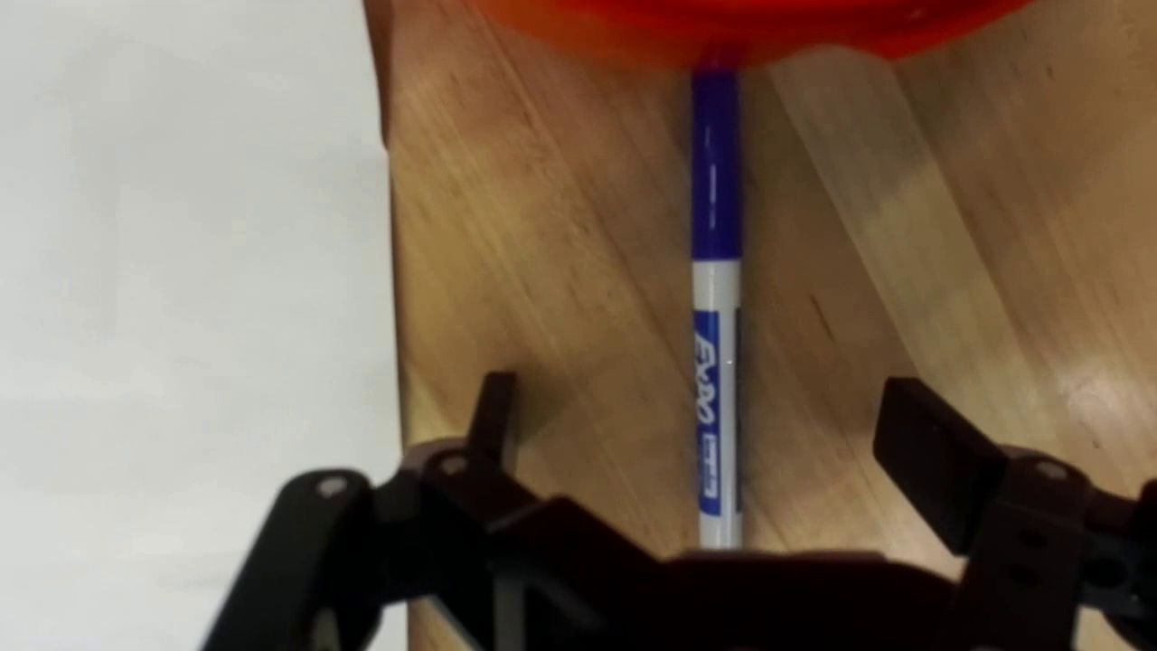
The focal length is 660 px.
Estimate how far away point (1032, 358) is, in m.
0.17
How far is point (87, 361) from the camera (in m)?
0.16
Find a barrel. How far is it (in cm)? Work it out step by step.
Pixel: (729, 399)
Edge pixels: (693, 309), (739, 309)
Size in the image = 739 - 693 = 46 px
True size ~ 1.1 cm
Distance from the camera = focal length * true size / size in the image = 660 * 1.1 / 46 = 15.8 cm
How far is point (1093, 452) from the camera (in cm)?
17.3
